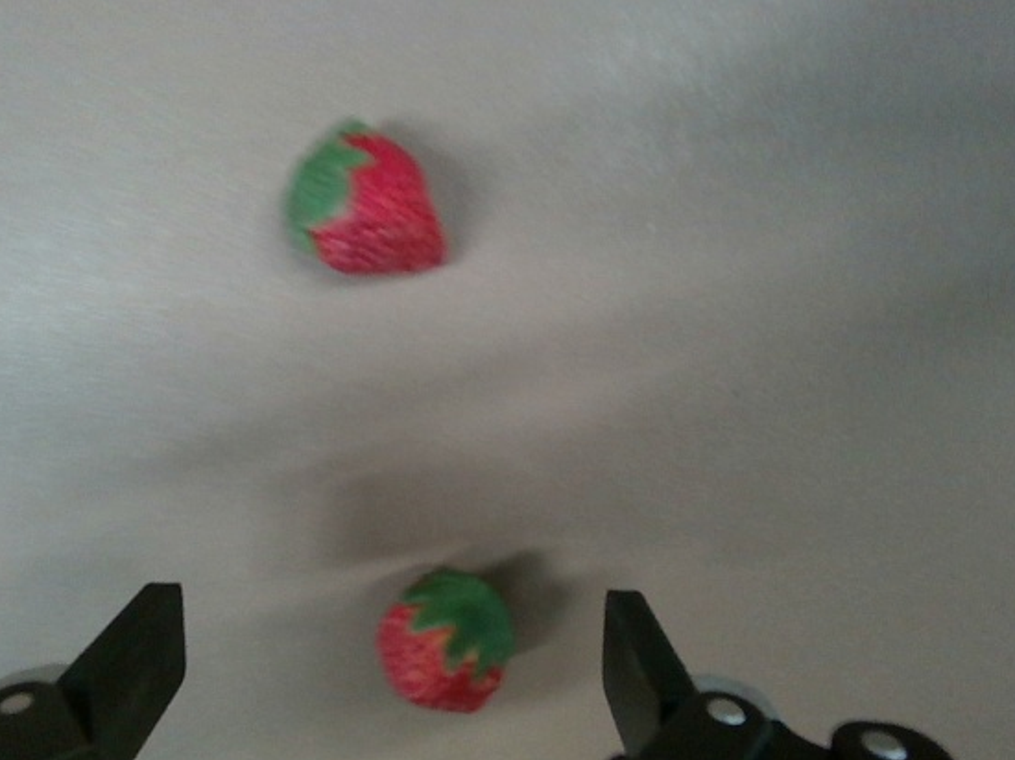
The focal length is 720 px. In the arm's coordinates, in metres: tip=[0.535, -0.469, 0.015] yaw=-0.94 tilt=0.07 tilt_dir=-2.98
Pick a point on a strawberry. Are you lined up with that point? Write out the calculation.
Strawberry: pixel (445, 641)
Spot straight below the gripper: (394, 630)
Gap right in the picture ≈ 0.011 m
Gap up in the picture ≈ 0.000 m
Picture right, in the arm's axes = (cos(yaw), sin(yaw)) = (cos(-0.94), sin(-0.94)) = (0.590, -0.808)
Picture up, in the arm's axes = (-sin(yaw), cos(yaw)) = (0.808, 0.590)
Move = gap right · picture right + gap up · picture up = 0.011 · (0.590, -0.808) + 0.000 · (0.808, 0.590) = (0.006, -0.009) m
Goal = tip + move = (0.535, -0.469) + (0.006, -0.009) = (0.541, -0.478) m
Length of the move = √(0.006² + (-0.009)²) = 0.011 m
Lined up (within 0.02 m)? 0.011 < 0.02, so yes
